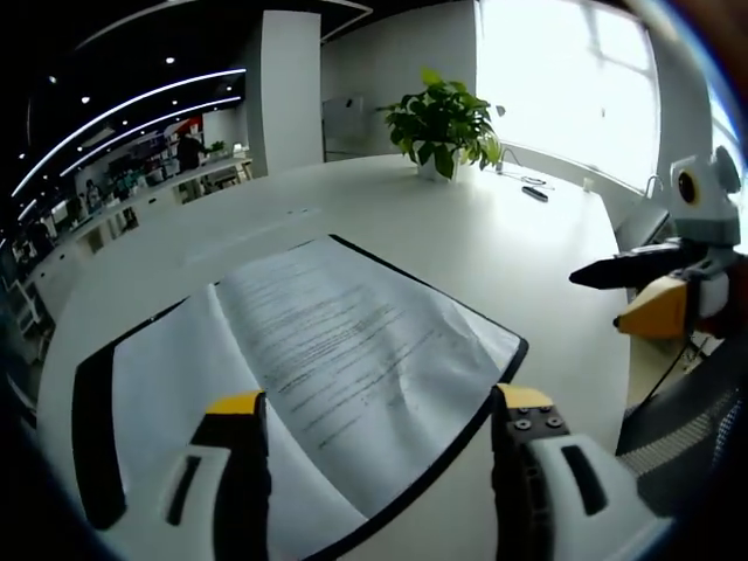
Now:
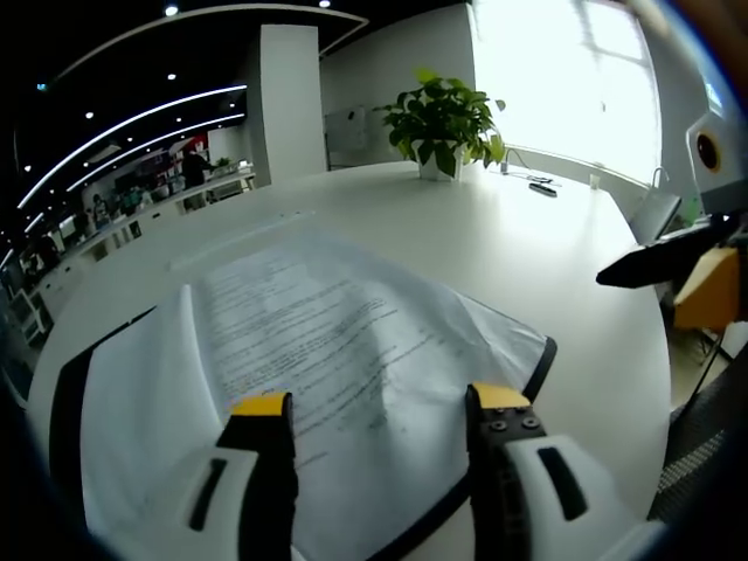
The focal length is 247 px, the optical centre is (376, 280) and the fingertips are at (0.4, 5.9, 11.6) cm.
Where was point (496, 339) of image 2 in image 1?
[483, 339]
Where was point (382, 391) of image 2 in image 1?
[398, 379]
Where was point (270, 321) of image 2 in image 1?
[299, 318]
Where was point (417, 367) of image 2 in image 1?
[423, 359]
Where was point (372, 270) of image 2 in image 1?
[383, 277]
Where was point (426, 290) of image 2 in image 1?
[428, 297]
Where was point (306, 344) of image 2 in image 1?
[333, 337]
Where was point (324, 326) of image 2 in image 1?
[346, 323]
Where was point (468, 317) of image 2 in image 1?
[462, 320]
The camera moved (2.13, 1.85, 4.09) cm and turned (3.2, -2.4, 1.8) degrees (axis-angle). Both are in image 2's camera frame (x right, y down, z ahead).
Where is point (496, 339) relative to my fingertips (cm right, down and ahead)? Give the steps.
Match in image 1: (483, 339)
Lens distortion: small
With the camera's turn undone = (483, 339) rotated by (-3.2, 2.4, -1.8) degrees = (499, 351)
Parallax in y = 351 - 339 = 12 px
Pixels from centre = 351 - 280 = 71 px
Depth = (focal length * move down - pixels from centre * move ahead) / parallax = (247 * 1.85 - 71 * 4.09) / 12 = (456.95 - 290.39) / 12 = 166.56 / 12 = 13.9 cm
Right of the camera ≈ 7.5 cm
Down from the camera ≈ 3.7 cm
From the fingertips = (right, down, depth) - fingertips = (7.5, 3.7, 13.9) - (0.4, 5.9, 11.6) = (7.1, -2.2, 2.3) cm
Between the fingers? no
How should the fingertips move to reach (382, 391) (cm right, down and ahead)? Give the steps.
Match in image 1: (398, 379)
Lens distortion: small
With the camera's turn undone = (398, 379) rotated by (-3.2, 2.4, -1.8) degrees = (413, 395)
Parallax in x = 413 - 382 = 31 px
Pixels from centre = 413 - 376 = 37 px
Depth = (focal length * move right - pixels from centre * move ahead) / parallax = (247 * 2.13 - 37 * 4.09) / 31 = (526.11 - 151.33) / 31 = 374.78 / 31 = 12.1 cm
Right of the camera ≈ 0.3 cm
Down from the camera ≈ 5.9 cm
From the fingertips = (right, down, depth) - fingertips = (0.3, 5.9, 12.1) - (0.4, 5.9, 11.6) = (-0.1, 0.0, 0.5) cm
Between the fingers? maybe
